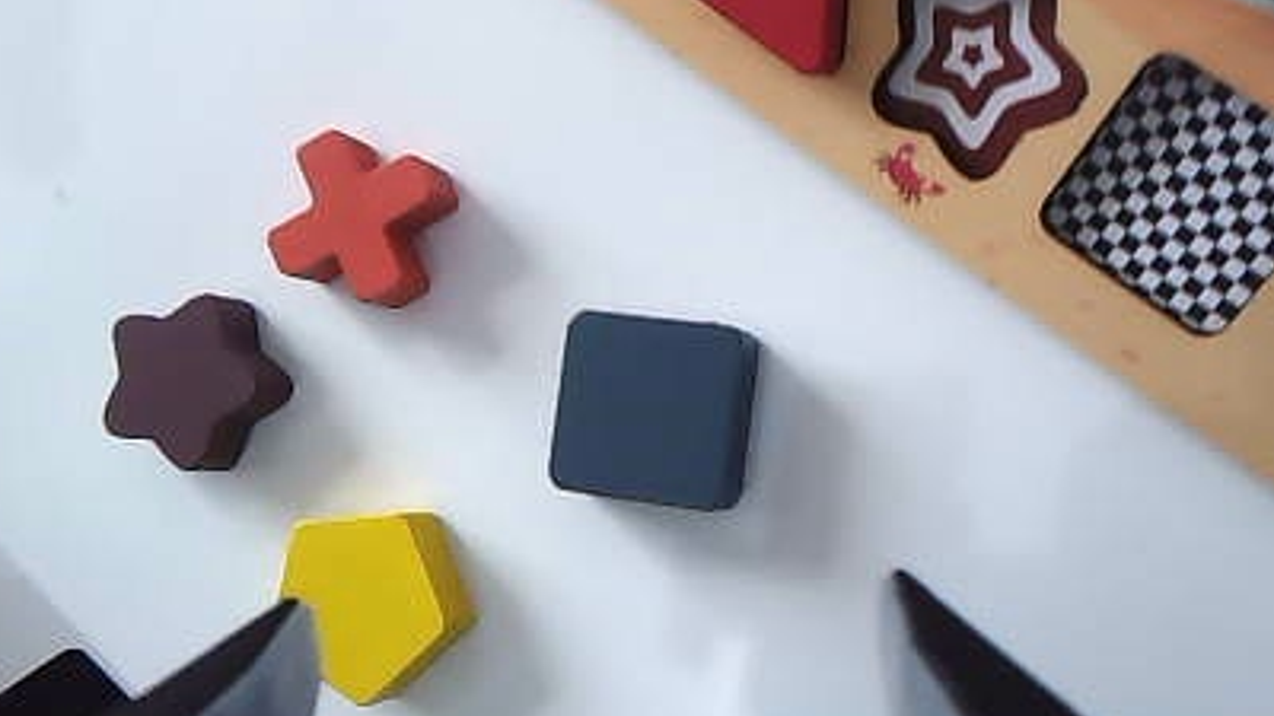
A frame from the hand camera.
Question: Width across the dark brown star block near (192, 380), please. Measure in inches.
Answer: The dark brown star block near (192, 380): about 1.3 in.

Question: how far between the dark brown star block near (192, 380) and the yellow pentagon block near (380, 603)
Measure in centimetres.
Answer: It comes to 5.8 cm.

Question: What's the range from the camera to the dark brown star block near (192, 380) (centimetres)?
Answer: 28.1 cm from the camera.

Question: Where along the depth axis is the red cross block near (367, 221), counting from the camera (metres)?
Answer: Depth: 0.273 m.

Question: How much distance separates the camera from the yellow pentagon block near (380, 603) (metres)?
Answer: Looks like 0.267 m.

